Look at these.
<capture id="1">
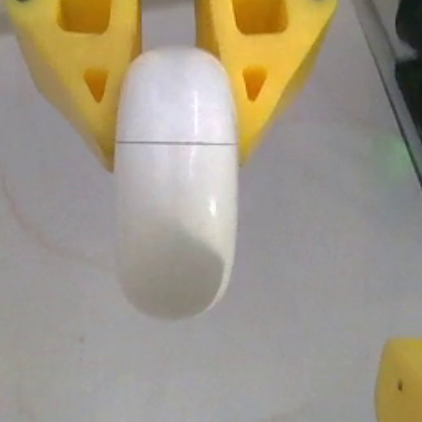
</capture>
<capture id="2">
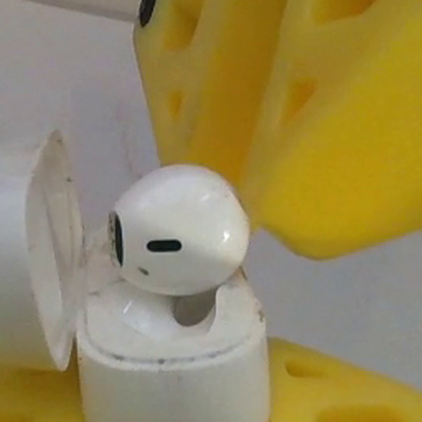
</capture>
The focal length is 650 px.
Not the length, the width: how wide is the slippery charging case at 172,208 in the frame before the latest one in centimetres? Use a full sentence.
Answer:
A gripper closing on the slippery charging case at 172,208 in the frame before the latest one needs an opening of about 1.9 cm.
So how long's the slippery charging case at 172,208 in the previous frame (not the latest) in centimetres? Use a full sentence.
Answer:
The length of the slippery charging case at 172,208 in the previous frame (not the latest) is about 4.5 cm.
